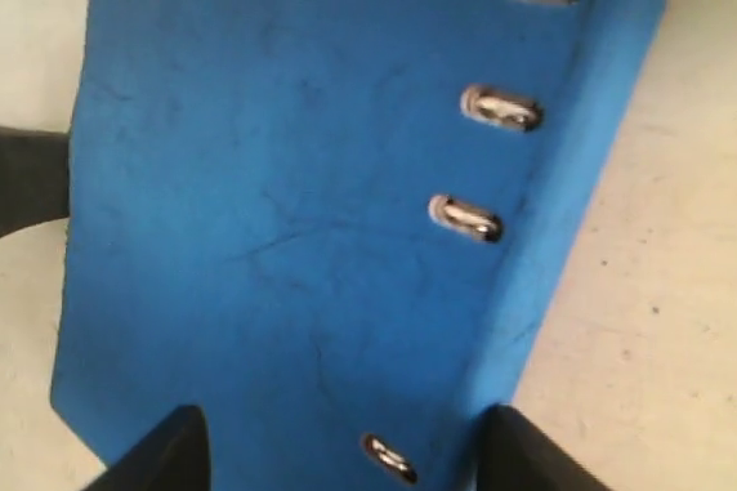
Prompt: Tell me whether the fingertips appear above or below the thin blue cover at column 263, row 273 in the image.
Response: Below.

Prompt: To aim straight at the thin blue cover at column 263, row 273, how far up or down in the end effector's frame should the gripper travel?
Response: Up 1.0 in.

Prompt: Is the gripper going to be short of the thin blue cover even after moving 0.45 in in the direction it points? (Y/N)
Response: Y.

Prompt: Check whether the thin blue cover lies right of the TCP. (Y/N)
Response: N.

